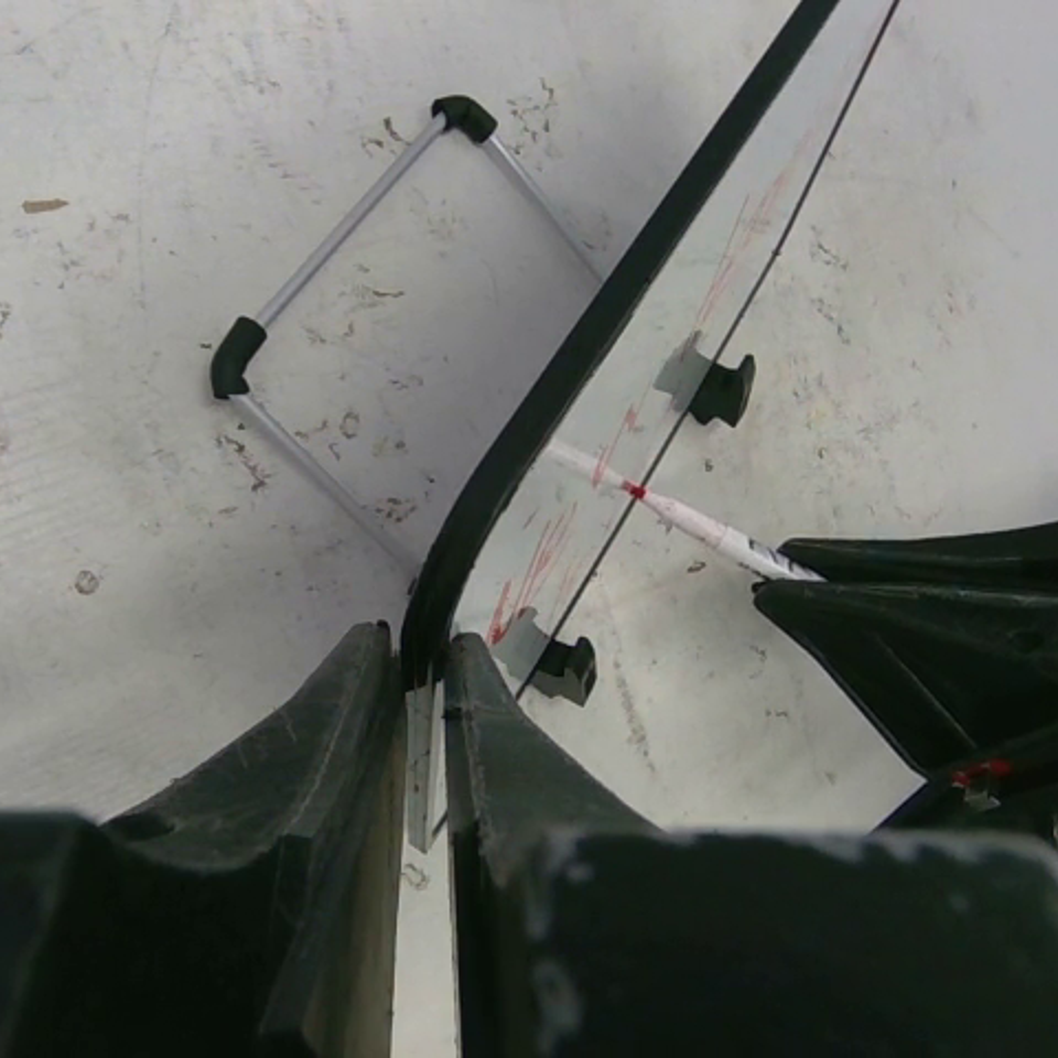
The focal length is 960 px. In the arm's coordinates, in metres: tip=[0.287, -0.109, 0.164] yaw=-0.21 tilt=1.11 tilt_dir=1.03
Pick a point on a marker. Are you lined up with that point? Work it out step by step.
Marker: pixel (779, 571)
Going straight down, the gripper lands at: (152, 652)
Gap right in the image ~ 0.183 m
Gap up in the image ~ 0.028 m
Image right, in the arm's axes = (cos(yaw), sin(yaw)) = (cos(-0.21), sin(-0.21)) = (0.978, -0.208)
Image up, in the arm's axes = (-sin(yaw), cos(yaw)) = (0.208, 0.978)
Move = gap right * image right + gap up * image up = 0.183 * (0.978, -0.208) + 0.028 * (0.208, 0.978) = (0.185, -0.011) m
Goal = tip + move = (0.287, -0.109) + (0.185, -0.011) = (0.472, -0.120) m
Distance to move = sqrt(0.185**2 + (-0.011)**2) = 0.185 m
Lined up (within 0.02 m)? 0.185 >= 0.02, so no
